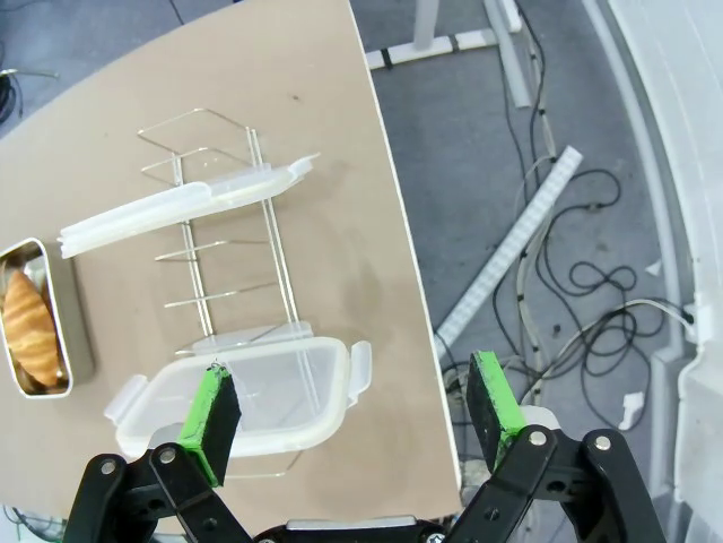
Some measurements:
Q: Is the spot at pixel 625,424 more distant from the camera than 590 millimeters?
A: Yes
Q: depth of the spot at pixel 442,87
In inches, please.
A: It's 47 inches away.
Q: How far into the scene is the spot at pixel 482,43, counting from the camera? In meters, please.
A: It's about 1.15 meters away.
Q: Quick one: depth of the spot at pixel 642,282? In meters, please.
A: It's 1.17 meters away.
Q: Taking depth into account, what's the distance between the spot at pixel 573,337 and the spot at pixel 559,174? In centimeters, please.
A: Estimated: 52 centimeters.
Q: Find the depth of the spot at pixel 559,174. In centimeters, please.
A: The camera is 116 centimeters from the spot at pixel 559,174.
